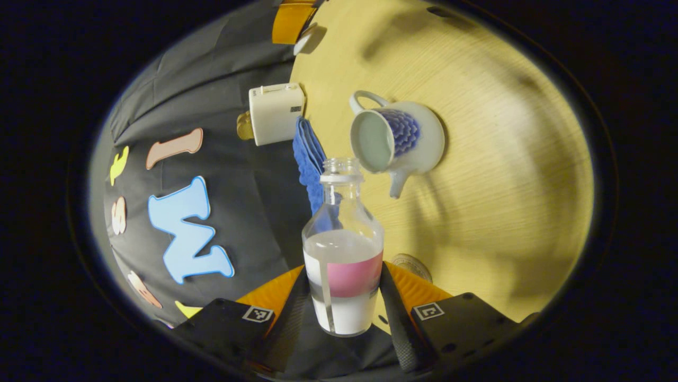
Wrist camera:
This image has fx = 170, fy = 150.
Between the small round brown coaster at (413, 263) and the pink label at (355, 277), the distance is 187 mm.
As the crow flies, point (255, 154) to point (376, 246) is 589 mm.
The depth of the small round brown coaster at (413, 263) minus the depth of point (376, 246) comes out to 129 mm.
